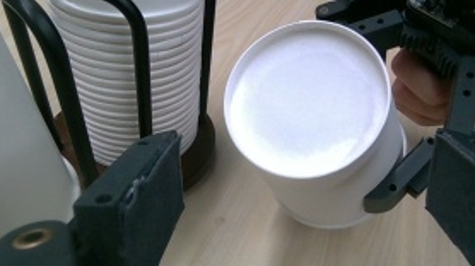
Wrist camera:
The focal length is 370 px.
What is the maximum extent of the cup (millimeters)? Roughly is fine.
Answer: 74 millimeters
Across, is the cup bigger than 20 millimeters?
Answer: Yes
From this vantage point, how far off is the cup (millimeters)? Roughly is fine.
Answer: 120 millimeters
